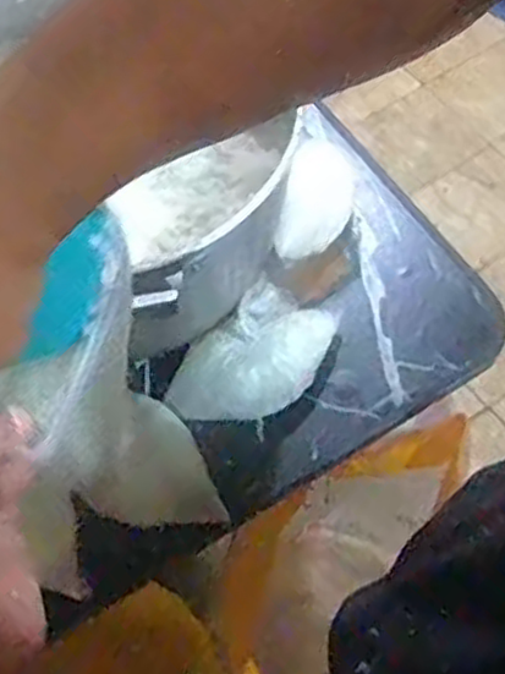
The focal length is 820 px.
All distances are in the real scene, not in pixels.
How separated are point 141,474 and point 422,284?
0.919ft

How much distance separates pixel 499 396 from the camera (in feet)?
4.347

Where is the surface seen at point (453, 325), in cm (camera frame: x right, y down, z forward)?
(16.2, -1.3, 68.5)

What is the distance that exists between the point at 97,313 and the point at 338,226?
407mm

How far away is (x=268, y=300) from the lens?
63.9 centimetres

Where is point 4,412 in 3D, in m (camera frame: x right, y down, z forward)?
(-0.091, 0.026, 0.311)

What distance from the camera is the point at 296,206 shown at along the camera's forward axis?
69.4 centimetres

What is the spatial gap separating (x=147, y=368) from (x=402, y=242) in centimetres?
25.5

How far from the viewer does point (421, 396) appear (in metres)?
0.664

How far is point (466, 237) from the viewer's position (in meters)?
1.511

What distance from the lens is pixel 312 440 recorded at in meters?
0.649

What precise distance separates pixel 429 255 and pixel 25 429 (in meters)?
0.475

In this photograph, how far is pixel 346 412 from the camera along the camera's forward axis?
25.86 inches

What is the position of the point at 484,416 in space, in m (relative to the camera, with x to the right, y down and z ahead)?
(0.355, 0.111, 1.326)

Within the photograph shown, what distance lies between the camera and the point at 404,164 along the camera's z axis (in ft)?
4.996

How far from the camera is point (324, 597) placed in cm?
105.7

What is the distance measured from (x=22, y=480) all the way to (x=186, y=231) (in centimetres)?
34.2
